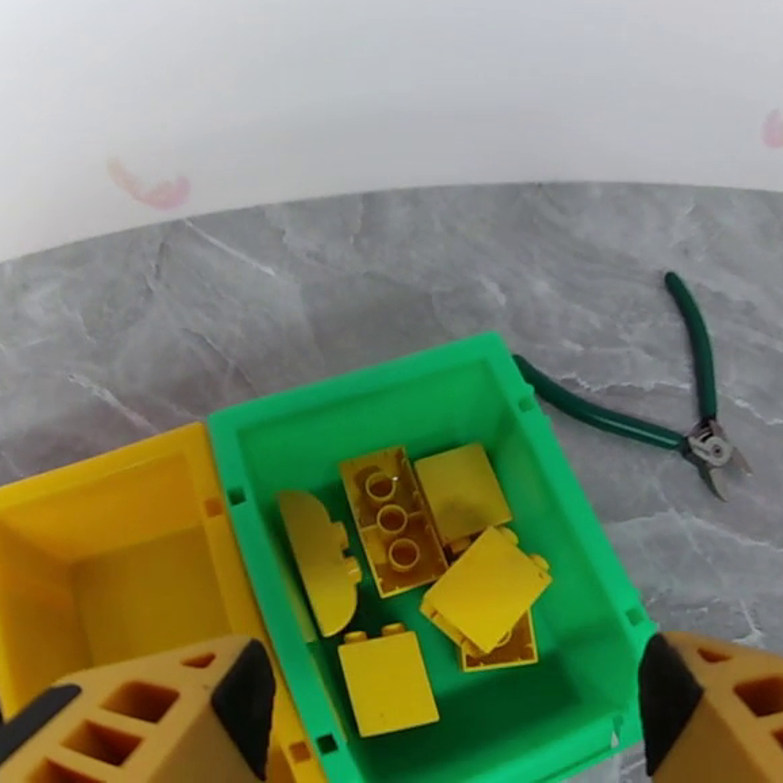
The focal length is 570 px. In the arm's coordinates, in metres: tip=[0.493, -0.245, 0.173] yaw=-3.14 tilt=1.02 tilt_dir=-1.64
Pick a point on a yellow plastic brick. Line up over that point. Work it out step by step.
Yellow plastic brick: pixel (386, 678)
Going straight down, the gripper lands at: (427, 677)
Offset right in the image ≈ -0.016 m
Offset up in the image ≈ -0.001 m
Image right, in the arm's axes = (cos(yaw), sin(yaw)) = (cos(-3.14), sin(-3.14)) = (-1.000, -0.002)
Image up, in the arm's axes = (-sin(yaw), cos(yaw)) = (0.002, -1.000)
Move = offset right × image right + offset up × image up = -0.016 × (-1.000, -0.002) + (-0.001) × (0.002, -1.000) = (0.016, 0.001) m
Target = tip + move = (0.493, -0.245) + (0.016, 0.001) = (0.509, -0.244) m
Distance to move = √(0.016² + 0.001²) = 0.016 m
Lined up already (within 0.02 m)? 0.016 < 0.02, so yes
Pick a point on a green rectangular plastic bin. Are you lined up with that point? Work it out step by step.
Green rectangular plastic bin: pixel (541, 721)
Going straight down, the gripper lands at: (427, 677)
Offset right in the image ≈ 0.053 m
Offset up in the image ≈ -0.021 m
Image right, in the arm's axes = (cos(yaw), sin(yaw)) = (cos(-3.14), sin(-3.14)) = (-1.000, -0.002)
Image up, in the arm's axes = (-sin(yaw), cos(yaw)) = (0.002, -1.000)
Move = offset right × image right + offset up × image up = 0.053 × (-1.000, -0.002) + (-0.021) × (0.002, -1.000) = (-0.053, 0.021) m
Target = tip + move = (0.493, -0.245) + (-0.053, 0.021) = (0.440, -0.224) m
Distance to move = √((-0.053)² + 0.021²) = 0.057 m
Lined up (within 0.02 m)? 0.057 ≥ 0.02, so no
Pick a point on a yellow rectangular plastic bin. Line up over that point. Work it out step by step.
Yellow rectangular plastic bin: pixel (109, 561)
Going straight down, the gripper lands at: (427, 677)
Offset right in the image ≈ -0.158 m
Offset up in the image ≈ 0.038 m
Image right, in the arm's axes = (cos(yaw), sin(yaw)) = (cos(-3.14), sin(-3.14)) = (-1.000, -0.002)
Image up, in the arm's axes = (-sin(yaw), cos(yaw)) = (0.002, -1.000)
Move = offset right × image right + offset up × image up = -0.158 × (-1.000, -0.002) + 0.038 × (0.002, -1.000) = (0.158, -0.038) m
Target = tip + move = (0.493, -0.245) + (0.158, -0.038) = (0.651, -0.283) m
Distance to move = √(0.158² + (-0.038)²) = 0.163 m
Lined up already (within 0.02 m)? 0.163 ≥ 0.02, so no
